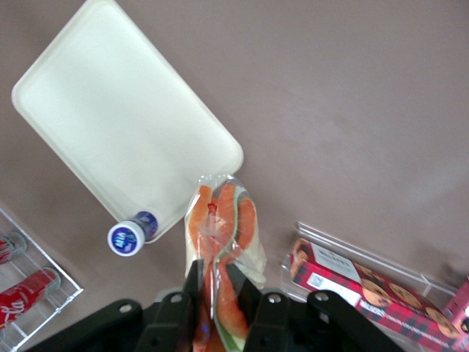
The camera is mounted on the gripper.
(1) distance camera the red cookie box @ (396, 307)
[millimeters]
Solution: Roughly 387 mm.
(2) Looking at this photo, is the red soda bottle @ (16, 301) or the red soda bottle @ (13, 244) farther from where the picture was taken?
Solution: The red soda bottle @ (13, 244).
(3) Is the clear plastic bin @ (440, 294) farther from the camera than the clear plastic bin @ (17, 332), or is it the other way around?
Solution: The clear plastic bin @ (17, 332).
